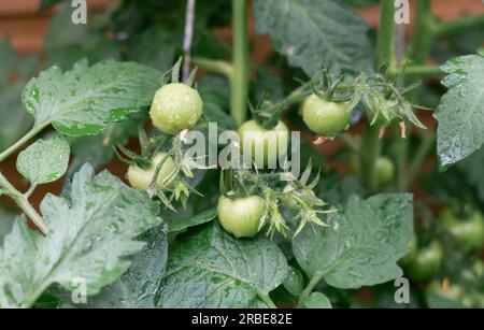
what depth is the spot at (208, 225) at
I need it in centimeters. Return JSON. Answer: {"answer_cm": 63.3}
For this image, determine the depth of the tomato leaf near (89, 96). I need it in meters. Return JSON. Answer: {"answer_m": 0.636}
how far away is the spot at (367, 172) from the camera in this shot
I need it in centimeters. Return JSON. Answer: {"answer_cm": 81.2}
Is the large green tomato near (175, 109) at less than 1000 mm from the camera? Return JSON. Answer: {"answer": true}
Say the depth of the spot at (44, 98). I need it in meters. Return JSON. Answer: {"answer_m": 0.637}
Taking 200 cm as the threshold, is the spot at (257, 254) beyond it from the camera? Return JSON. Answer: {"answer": false}
